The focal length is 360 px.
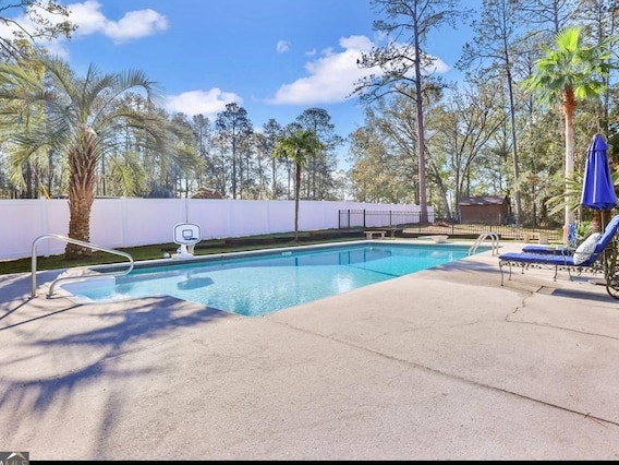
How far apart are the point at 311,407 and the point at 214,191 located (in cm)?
2340

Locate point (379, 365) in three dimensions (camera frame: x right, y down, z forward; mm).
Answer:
(619, 1170, 3210)

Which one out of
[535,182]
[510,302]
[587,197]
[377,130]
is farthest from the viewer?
[377,130]

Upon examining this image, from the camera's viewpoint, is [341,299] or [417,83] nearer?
[341,299]

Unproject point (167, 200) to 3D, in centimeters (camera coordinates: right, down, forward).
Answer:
(-598, -135, 1509)

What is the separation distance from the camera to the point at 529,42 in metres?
24.2

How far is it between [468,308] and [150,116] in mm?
10399

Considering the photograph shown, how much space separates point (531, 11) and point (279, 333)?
27.3 m

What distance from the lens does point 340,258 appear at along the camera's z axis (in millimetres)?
13515

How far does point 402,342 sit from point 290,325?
4.27 feet

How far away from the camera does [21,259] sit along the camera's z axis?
35.6ft

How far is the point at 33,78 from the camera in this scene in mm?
9548

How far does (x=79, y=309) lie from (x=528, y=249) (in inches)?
342

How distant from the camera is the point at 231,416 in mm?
2411

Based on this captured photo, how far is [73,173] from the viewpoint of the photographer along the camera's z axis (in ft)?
36.0

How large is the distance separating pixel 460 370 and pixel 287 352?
1554mm

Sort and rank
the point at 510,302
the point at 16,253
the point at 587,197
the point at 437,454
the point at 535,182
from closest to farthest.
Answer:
1. the point at 437,454
2. the point at 510,302
3. the point at 587,197
4. the point at 16,253
5. the point at 535,182

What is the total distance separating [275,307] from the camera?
666 centimetres

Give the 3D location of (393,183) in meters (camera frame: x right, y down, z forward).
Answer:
(8.02, -4.62, 34.48)

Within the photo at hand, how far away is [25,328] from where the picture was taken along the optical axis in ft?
14.0

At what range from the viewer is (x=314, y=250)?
14.7 metres

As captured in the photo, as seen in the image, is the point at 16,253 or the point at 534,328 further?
the point at 16,253

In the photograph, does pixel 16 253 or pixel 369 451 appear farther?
pixel 16 253
